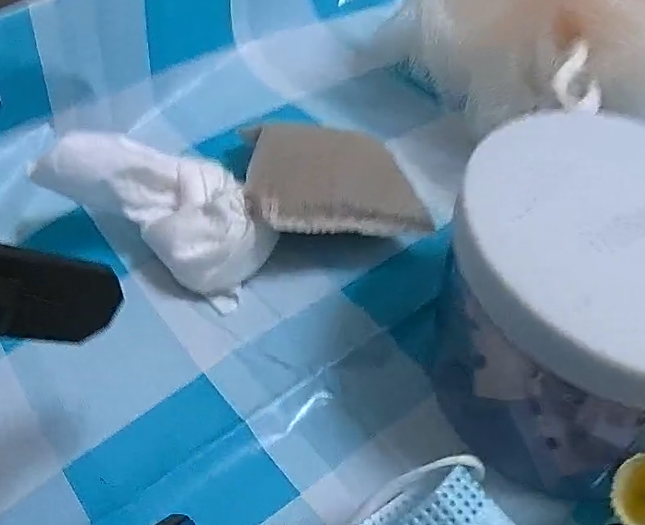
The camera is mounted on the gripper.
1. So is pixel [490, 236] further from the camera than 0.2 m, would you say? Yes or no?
no
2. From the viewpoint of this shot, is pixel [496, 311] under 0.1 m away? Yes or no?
no
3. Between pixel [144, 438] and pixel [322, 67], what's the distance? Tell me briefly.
Best guess: 0.220 m.
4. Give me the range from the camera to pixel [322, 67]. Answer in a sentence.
I'd estimate 0.323 m.
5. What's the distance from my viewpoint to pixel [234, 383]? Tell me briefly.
Maybe 0.193 m.
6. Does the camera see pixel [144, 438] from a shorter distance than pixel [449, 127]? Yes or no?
yes
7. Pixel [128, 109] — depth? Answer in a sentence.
Pixel [128, 109] sits about 0.286 m away.
